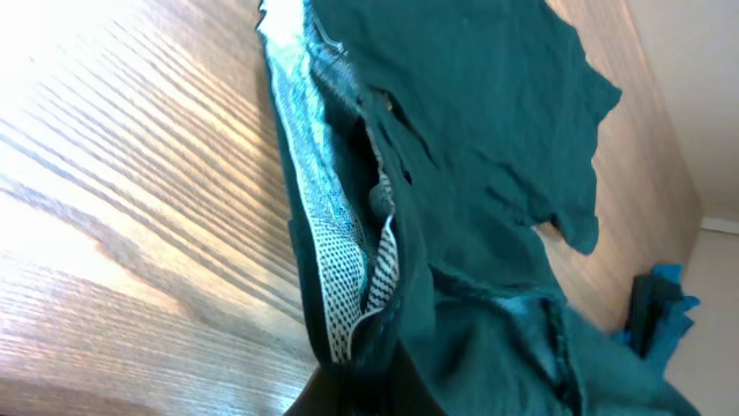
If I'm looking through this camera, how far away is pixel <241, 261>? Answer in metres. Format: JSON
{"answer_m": 0.277}
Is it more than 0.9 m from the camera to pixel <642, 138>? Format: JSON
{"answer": false}
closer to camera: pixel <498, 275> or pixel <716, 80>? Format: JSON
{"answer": "pixel <498, 275>"}
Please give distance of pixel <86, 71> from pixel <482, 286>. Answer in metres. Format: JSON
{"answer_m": 0.366}
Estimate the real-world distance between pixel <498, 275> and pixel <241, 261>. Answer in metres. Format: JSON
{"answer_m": 0.274}
